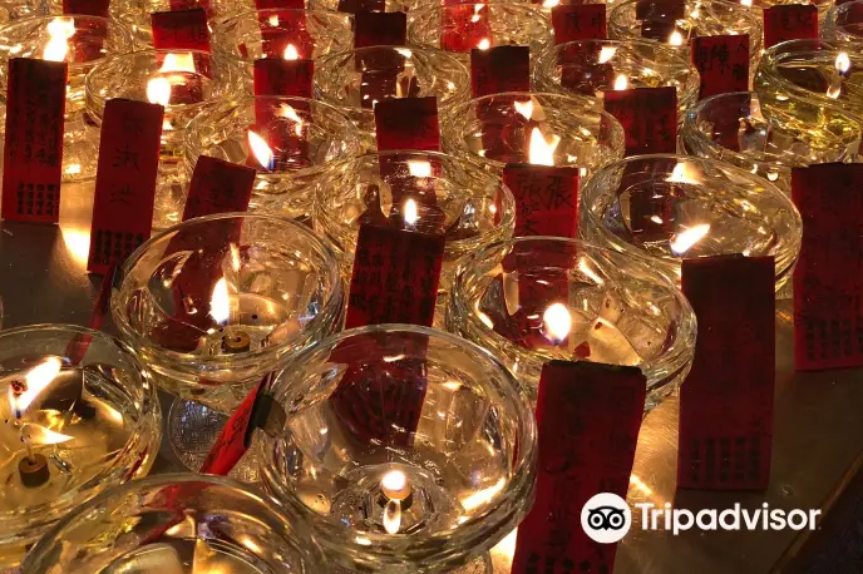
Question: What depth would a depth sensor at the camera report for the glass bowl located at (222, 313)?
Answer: 59.4 centimetres

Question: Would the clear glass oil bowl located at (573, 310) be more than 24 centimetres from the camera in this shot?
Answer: yes

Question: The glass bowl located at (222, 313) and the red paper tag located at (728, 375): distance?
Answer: 20.3 centimetres

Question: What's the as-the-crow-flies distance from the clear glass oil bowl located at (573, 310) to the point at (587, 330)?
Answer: 1.0 centimetres

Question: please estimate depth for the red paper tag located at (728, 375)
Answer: 53.8 centimetres

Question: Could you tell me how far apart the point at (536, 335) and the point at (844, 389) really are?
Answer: 13.0 centimetres

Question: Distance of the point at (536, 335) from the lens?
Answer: 57.8 centimetres

